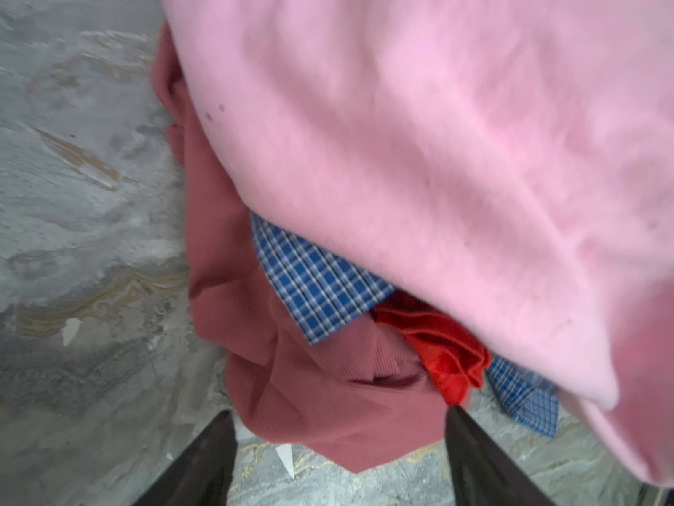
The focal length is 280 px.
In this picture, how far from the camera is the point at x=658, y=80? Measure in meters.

approximately 0.078m

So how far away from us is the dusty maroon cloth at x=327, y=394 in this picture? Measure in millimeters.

approximately 133mm

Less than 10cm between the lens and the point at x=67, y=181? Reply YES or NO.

NO

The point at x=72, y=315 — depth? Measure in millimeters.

approximately 148mm

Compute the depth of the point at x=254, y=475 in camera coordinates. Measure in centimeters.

approximately 15.5cm

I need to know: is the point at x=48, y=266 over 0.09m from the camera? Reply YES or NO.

YES

